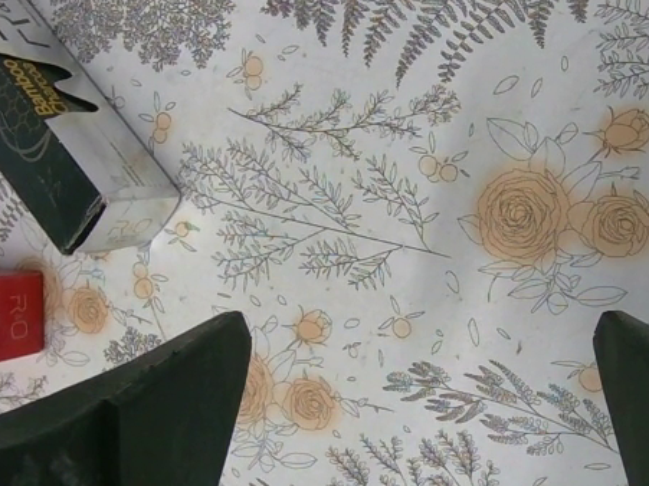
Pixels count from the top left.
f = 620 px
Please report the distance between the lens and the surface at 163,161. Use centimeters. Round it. I'd say 35 centimeters.
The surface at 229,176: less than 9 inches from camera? No.
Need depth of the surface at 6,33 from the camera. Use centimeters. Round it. Maybe 35 centimeters.
